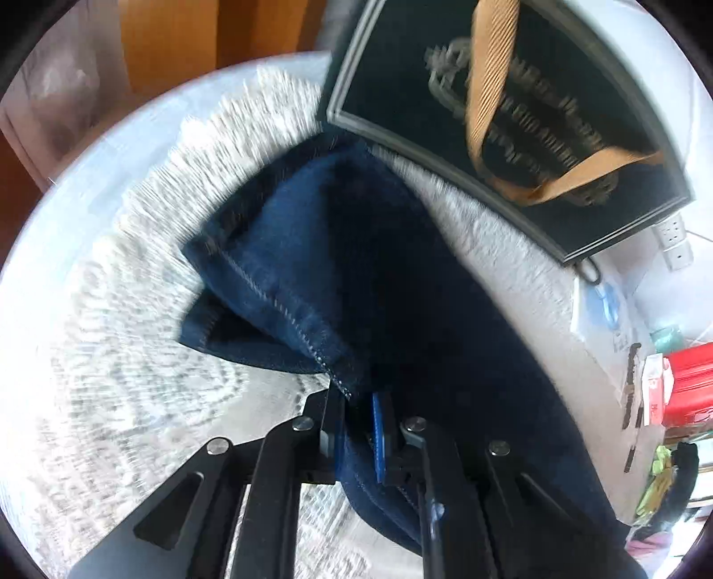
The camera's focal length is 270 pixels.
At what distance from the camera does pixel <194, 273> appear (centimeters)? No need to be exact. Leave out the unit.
13
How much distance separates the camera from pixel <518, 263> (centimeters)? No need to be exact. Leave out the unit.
19
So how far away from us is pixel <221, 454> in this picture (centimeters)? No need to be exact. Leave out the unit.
6
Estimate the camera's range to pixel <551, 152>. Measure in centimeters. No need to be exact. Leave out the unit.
12
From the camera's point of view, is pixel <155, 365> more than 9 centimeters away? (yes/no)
Yes
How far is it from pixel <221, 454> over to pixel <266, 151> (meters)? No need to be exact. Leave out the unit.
0.18
